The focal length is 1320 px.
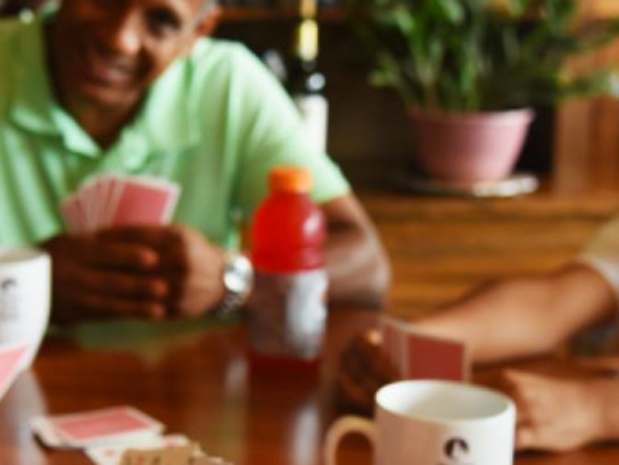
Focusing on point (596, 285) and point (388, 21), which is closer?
point (596, 285)

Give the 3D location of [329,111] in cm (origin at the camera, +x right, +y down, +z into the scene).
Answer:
(5, -33, 363)

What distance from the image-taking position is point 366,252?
1.91m

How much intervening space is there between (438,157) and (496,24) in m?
0.35

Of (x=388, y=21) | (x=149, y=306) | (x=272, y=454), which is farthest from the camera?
(x=388, y=21)

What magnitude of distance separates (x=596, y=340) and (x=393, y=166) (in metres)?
1.55

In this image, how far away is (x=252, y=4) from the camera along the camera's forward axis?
3301 millimetres

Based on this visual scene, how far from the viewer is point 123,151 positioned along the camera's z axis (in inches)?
82.2

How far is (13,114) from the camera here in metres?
2.06

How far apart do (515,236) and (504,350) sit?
1516 millimetres

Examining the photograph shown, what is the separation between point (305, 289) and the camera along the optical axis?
4.69ft

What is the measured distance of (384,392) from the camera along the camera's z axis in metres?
1.05

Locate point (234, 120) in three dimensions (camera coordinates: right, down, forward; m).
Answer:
(-0.12, -0.18, 2.14)

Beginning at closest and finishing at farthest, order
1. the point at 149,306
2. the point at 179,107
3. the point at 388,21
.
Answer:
the point at 149,306 < the point at 179,107 < the point at 388,21

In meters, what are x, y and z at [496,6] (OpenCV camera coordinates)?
(0.44, -0.53, 3.21)

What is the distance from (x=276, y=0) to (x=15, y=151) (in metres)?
1.37

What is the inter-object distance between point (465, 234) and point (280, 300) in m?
1.70

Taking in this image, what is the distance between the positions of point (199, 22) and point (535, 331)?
0.82 metres

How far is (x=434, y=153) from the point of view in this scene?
10.5 ft

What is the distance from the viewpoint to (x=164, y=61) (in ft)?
6.81

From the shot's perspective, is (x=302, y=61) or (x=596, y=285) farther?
(x=302, y=61)

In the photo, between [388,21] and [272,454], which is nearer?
[272,454]

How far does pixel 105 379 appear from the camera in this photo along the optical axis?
138 cm
